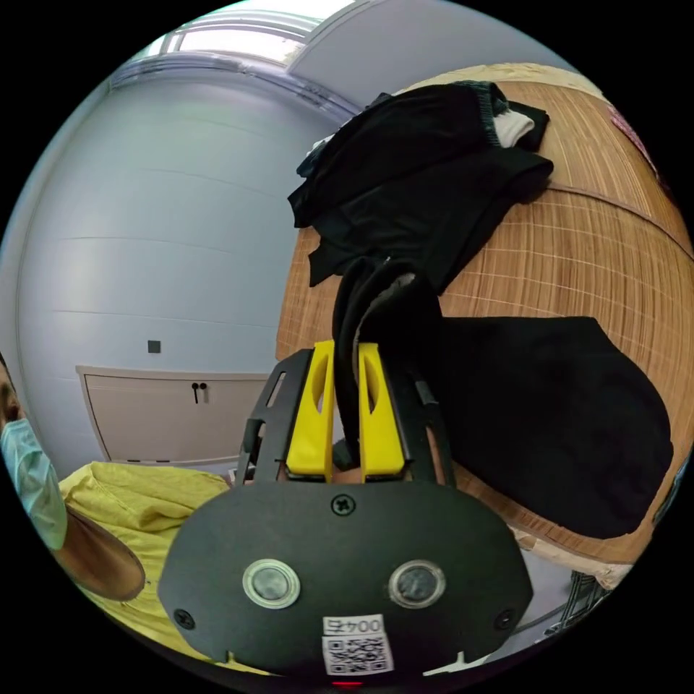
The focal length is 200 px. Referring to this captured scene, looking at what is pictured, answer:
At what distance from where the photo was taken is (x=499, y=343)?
0.308 meters

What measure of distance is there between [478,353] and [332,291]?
1.638 feet

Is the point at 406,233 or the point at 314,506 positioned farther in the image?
the point at 406,233

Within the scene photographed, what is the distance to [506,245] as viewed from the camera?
0.947ft

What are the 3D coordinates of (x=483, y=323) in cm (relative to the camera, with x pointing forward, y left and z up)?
(33.4, -27.0, 5.8)

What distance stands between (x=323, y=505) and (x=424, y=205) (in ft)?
1.707

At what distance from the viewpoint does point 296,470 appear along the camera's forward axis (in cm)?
6.0

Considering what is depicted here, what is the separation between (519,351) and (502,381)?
61 mm

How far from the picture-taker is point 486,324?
0.330 m

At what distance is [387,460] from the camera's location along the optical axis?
0.206 feet

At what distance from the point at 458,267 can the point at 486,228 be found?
108 mm

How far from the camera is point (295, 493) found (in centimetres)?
4.7

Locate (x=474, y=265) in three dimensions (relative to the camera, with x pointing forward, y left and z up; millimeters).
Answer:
(349, -272, 185)

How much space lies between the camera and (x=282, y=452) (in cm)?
6.3

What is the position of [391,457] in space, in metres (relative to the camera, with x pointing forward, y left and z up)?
(0.063, -0.016, -0.036)

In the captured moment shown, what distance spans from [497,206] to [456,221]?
3.93 inches

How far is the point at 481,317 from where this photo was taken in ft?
1.125

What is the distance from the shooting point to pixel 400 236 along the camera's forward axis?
433mm

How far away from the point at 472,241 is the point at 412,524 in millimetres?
471
